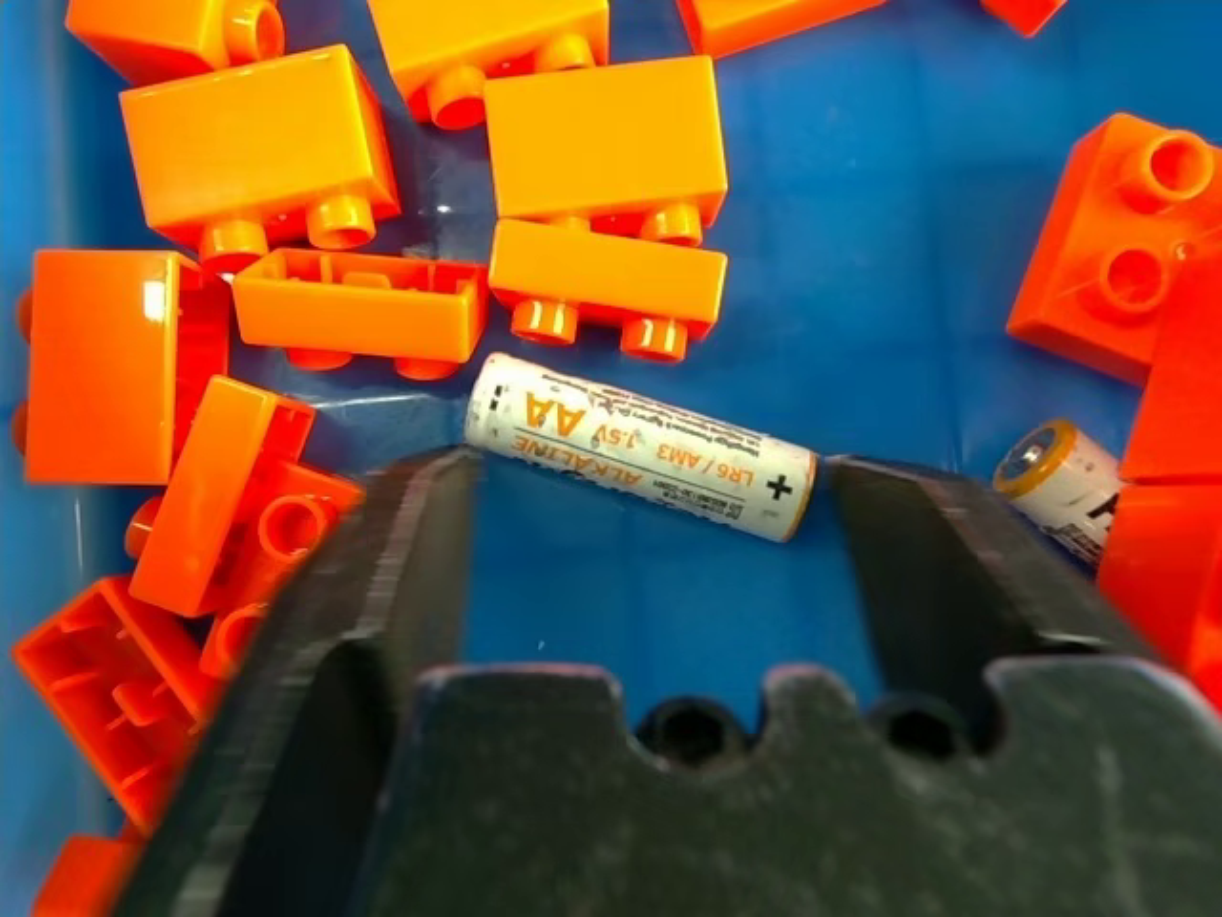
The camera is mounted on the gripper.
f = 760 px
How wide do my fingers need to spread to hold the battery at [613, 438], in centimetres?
The battery at [613, 438] is roughly 1.3 centimetres across.

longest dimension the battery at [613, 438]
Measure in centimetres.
Measured end to end, the battery at [613, 438] is approximately 4.5 centimetres.

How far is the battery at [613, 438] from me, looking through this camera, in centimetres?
The camera sees the battery at [613, 438] at a depth of 9.7 centimetres.

